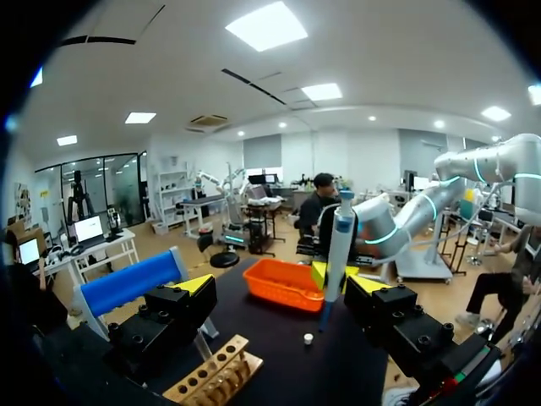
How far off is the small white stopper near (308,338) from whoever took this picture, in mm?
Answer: It's roughly 377 millimetres from the lens.
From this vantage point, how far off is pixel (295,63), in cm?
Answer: About 167.4 centimetres.
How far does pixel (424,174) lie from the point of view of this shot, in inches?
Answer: Looks like 152.3 inches.
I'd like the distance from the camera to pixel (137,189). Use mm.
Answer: About 4382 millimetres from the camera.
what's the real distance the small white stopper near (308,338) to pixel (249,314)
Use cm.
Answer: 21.6 centimetres
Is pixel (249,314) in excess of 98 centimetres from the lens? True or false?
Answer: false
